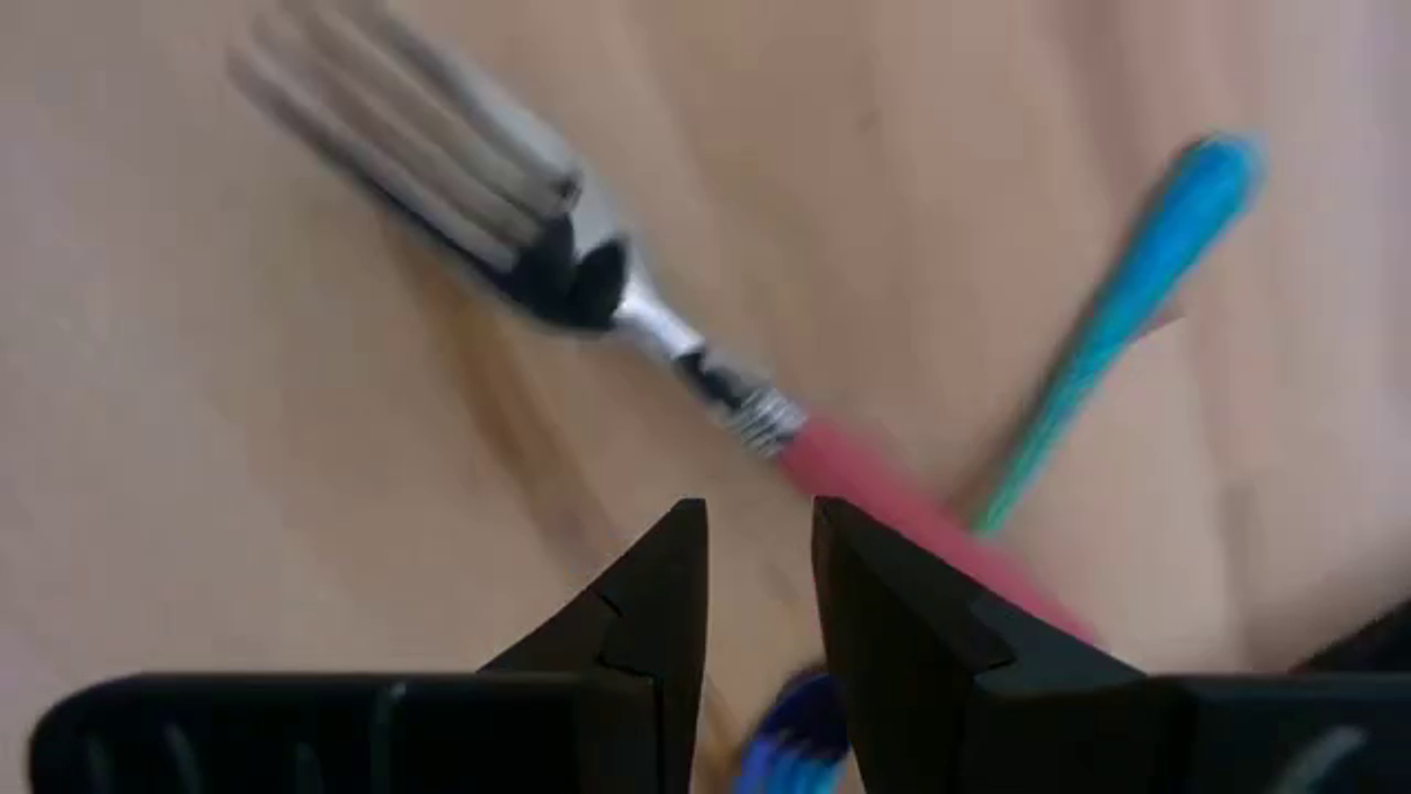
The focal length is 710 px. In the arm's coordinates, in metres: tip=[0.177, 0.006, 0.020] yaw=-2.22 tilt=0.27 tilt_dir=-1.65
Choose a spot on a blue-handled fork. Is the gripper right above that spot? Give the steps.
Blue-handled fork: pixel (1114, 296)
Where the gripper would land: (715, 459)
Gap right in the image: about 0.090 m
Gap up in the image: about 0.032 m
Image right, in the arm's axes = (cos(yaw), sin(yaw)) = (cos(-2.22), sin(-2.22)) = (-0.605, -0.797)
Image up, in the arm's axes = (-sin(yaw), cos(yaw)) = (0.797, -0.605)
Move = gap right * image right + gap up * image up = 0.090 * (-0.605, -0.797) + 0.032 * (0.797, -0.605) = (-0.029, -0.091) m
Target = tip + move = (0.177, 0.006) + (-0.029, -0.091) = (0.148, -0.085) m
Distance to move = sqrt((-0.029)^2 + (-0.091)^2) = 0.096 m
Lined up (within 0.02 m)? 0.096 >= 0.02, so no
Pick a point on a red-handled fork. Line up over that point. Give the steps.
Red-handled fork: pixel (662, 334)
Where the gripper would land: (715, 459)
Gap right in the image: about -0.011 m
Gap up in the image: about 0.026 m
Image right, in the arm's axes = (cos(yaw), sin(yaw)) = (cos(-2.22), sin(-2.22)) = (-0.605, -0.797)
Image up, in the arm's axes = (-sin(yaw), cos(yaw)) = (0.797, -0.605)
Move = gap right * image right + gap up * image up = -0.011 * (-0.605, -0.797) + 0.026 * (0.797, -0.605) = (0.027, -0.007) m
Target = tip + move = (0.177, 0.006) + (0.027, -0.007) = (0.204, -0.001) m
Distance to move = sqrt(0.027^2 + (-0.007)^2) = 0.028 m
Lined up to begin with (within 0.02 m)? 0.028 >= 0.02, so no
